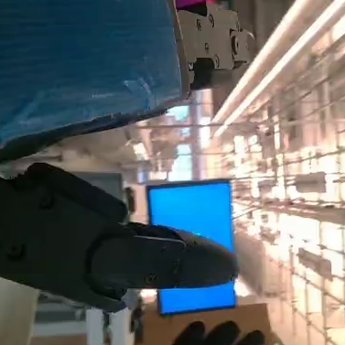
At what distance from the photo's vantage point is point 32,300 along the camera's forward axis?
40.8 cm

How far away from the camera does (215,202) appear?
1.202 meters

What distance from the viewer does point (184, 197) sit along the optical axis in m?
1.189

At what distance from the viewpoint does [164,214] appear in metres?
1.166
